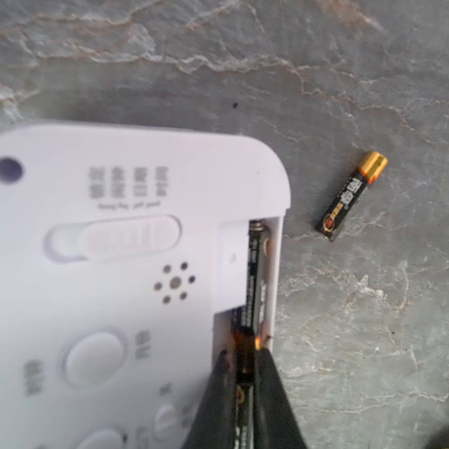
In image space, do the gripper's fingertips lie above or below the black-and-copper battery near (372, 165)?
below

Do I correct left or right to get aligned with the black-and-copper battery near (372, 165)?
right

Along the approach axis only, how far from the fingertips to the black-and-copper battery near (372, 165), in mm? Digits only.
66

